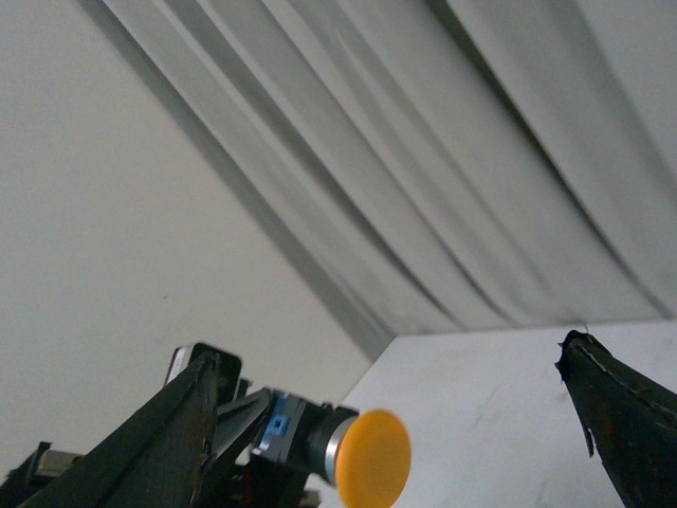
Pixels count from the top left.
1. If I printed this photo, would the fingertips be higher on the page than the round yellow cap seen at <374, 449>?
Yes.
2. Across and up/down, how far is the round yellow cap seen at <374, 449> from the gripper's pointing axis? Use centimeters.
Right by 0.7 cm, then down by 8.2 cm.
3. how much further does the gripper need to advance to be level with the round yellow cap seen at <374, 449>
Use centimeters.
3.3 cm.
